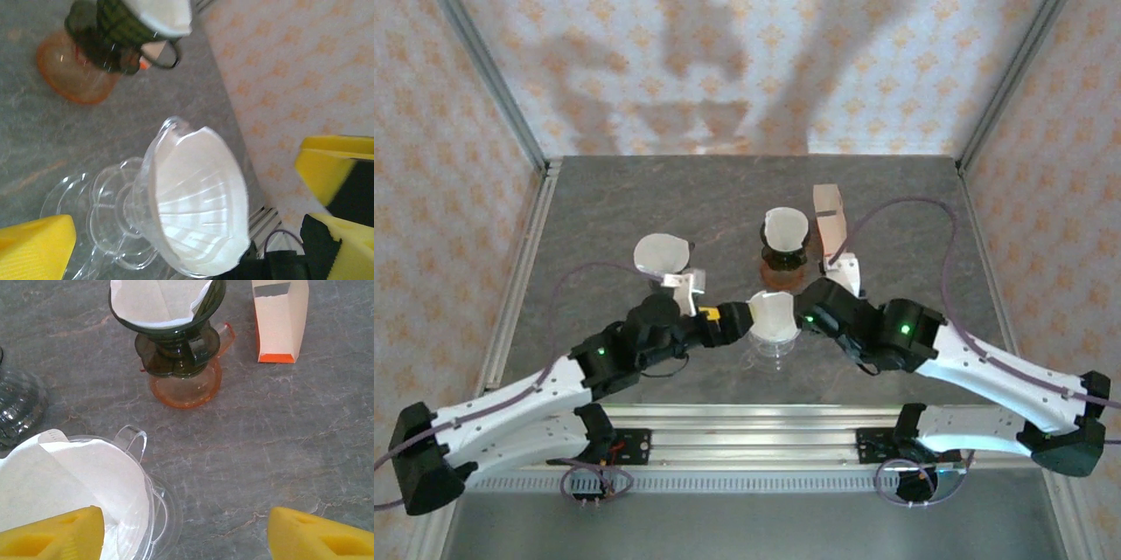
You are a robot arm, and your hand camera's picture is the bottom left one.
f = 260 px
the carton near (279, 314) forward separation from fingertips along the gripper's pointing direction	14.3 in
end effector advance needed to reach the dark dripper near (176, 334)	6.2 in
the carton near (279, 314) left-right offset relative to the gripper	5.8 in right
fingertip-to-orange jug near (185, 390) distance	10.9 in
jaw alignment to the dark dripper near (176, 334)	0.3 in left / 1.8 in up
